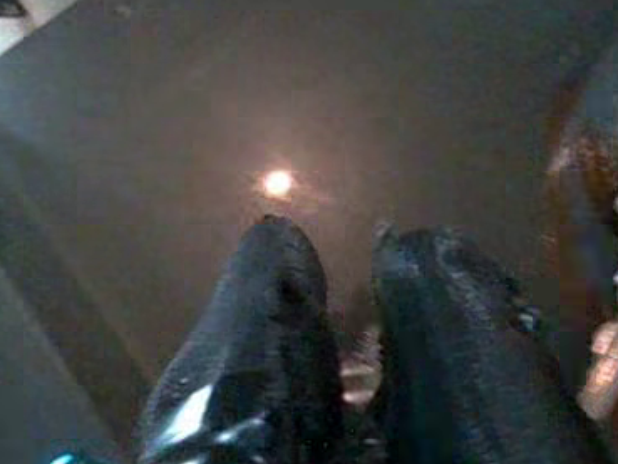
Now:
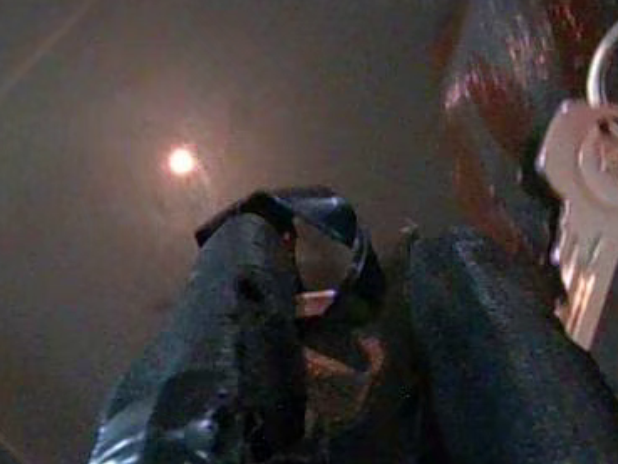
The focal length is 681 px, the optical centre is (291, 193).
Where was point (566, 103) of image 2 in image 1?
out of view
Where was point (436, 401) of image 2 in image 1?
on the gripper
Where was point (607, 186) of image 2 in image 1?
out of view
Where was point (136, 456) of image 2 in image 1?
on the gripper
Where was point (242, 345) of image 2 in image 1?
on the gripper
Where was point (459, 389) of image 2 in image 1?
on the gripper
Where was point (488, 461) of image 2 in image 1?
on the gripper
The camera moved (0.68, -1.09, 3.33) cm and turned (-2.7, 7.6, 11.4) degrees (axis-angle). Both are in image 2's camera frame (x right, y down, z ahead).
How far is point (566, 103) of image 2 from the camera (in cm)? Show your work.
Match in image 1: out of view, so can't triangulate
Depth by eye ~ 10.3 cm
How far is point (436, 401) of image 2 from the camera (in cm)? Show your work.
Match in image 1: it moves with the camera, so can't triangulate
Depth by eye ~ 7.1 cm
